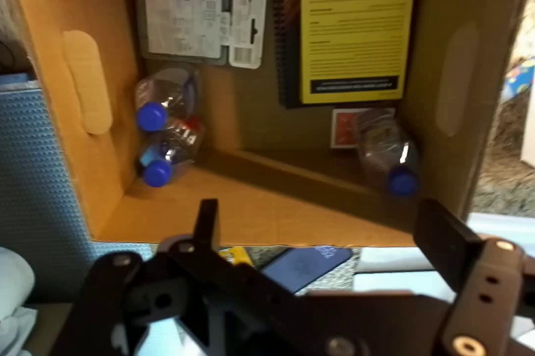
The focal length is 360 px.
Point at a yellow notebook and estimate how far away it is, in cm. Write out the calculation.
Pixel: (356, 49)
Edge pixels: (275, 54), (408, 54)
Apparent span = 408 - 275 = 133 px
Actual span ≈ 18.2 cm
Depth = focal length · actual span / apparent span = 360 · 18.2 / 133 = 49.3 cm
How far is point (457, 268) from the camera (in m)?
0.13
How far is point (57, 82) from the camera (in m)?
0.33
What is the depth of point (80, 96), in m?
0.37
